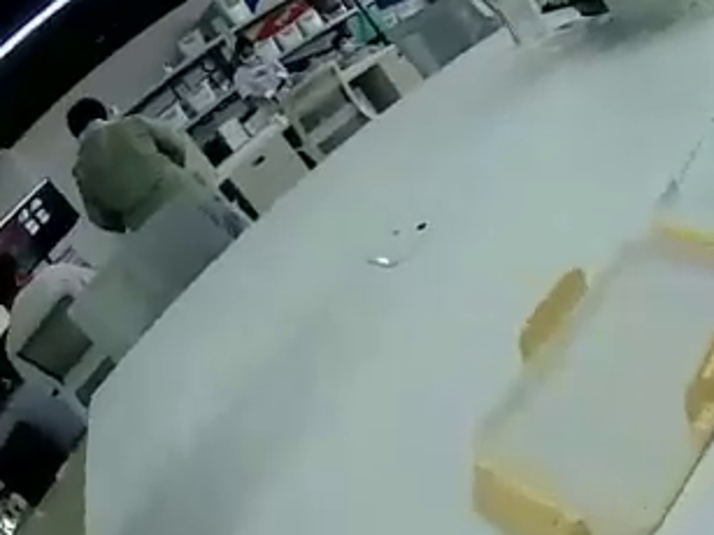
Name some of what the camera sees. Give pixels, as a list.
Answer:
- clear container (629, 389)

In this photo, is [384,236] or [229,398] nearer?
[229,398]

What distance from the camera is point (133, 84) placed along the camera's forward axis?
206.94 inches

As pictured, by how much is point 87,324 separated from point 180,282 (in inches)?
11.18

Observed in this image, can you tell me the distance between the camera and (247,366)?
19.75 inches

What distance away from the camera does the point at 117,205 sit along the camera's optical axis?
2.28 meters

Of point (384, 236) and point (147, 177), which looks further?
point (147, 177)

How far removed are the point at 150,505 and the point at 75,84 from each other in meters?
6.19

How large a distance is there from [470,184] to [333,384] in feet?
0.86

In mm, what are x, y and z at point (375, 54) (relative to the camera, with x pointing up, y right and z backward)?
(1471, 93, -3169)

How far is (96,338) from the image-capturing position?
1130 mm

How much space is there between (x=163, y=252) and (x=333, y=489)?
1.15 meters

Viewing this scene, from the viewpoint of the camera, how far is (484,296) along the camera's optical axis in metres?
0.34

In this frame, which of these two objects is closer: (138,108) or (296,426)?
(296,426)

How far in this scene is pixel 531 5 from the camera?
2.862 feet

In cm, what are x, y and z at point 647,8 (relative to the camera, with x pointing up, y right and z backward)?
(43.8, 43.9, -60.7)

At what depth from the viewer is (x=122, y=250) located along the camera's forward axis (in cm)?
123.8

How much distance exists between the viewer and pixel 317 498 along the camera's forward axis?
0.29 meters
